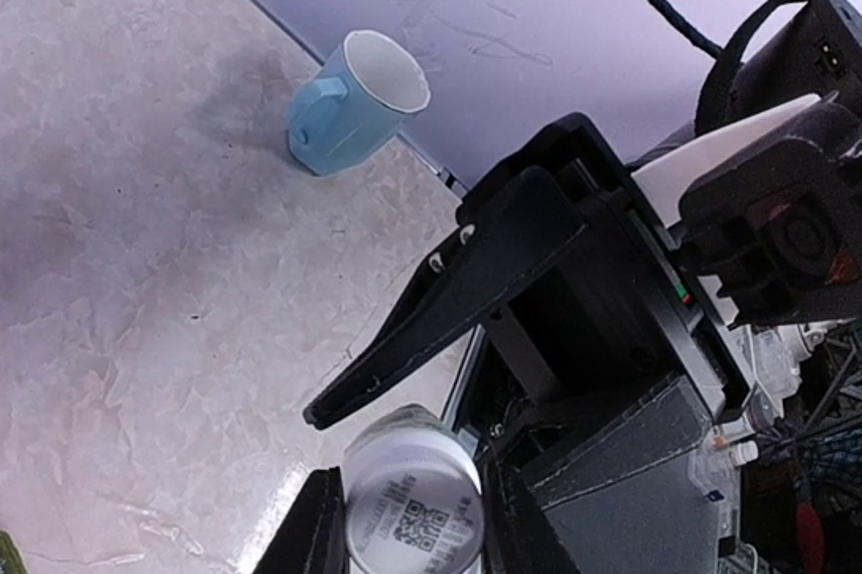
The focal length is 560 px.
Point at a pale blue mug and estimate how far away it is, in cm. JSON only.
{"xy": [334, 143], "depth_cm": 43.6}
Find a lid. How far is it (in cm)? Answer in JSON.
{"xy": [415, 511], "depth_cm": 8.4}
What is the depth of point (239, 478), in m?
0.308
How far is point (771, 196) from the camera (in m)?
0.080
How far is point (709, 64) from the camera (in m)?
0.497
